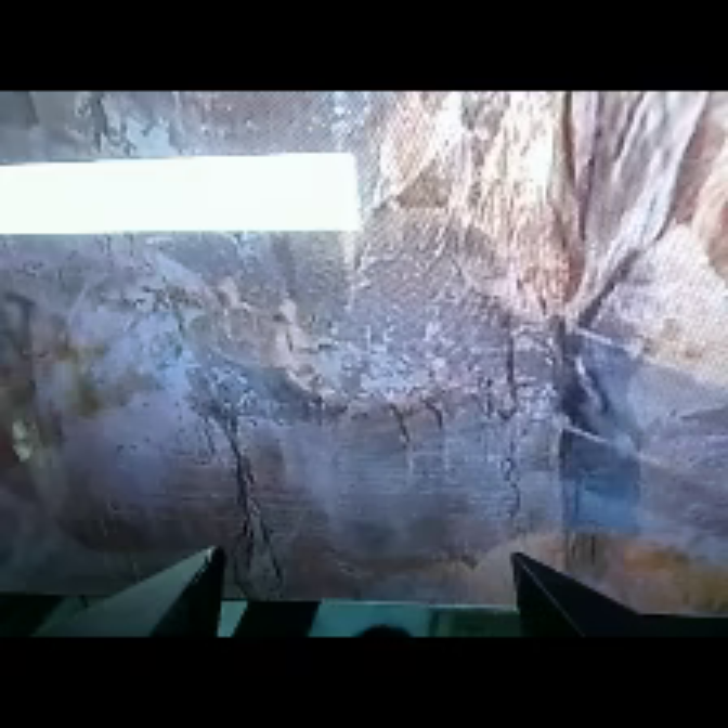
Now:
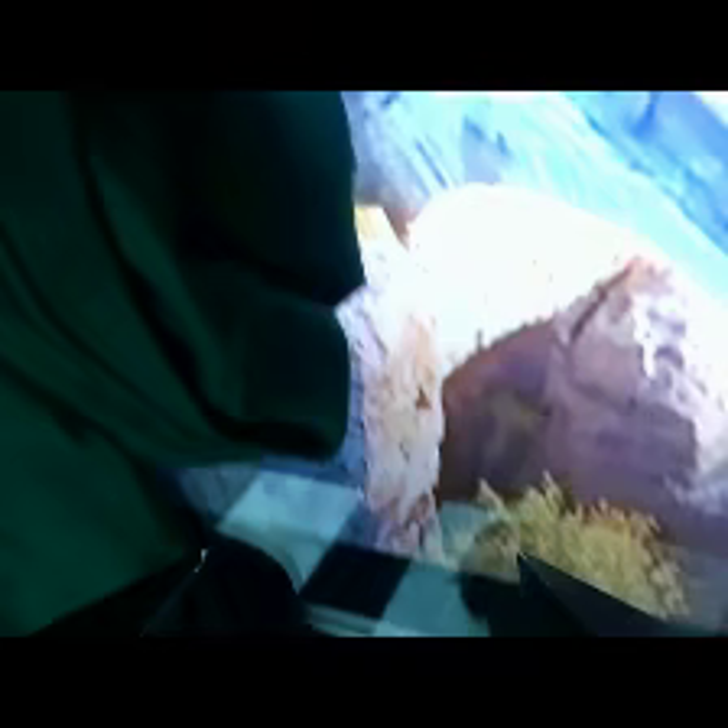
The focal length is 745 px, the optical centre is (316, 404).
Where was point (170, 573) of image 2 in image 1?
on the gripper
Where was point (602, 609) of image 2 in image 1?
on the gripper
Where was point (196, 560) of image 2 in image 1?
on the gripper
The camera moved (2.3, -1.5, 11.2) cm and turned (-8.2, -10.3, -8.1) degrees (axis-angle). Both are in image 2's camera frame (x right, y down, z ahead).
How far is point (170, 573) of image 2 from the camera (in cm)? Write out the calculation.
Match in image 1: it moves with the camera, so can't triangulate
Estimated depth ~ 14.4 cm
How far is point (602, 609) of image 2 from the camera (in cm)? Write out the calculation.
Match in image 1: it moves with the camera, so can't triangulate
Estimated depth ~ 12.6 cm
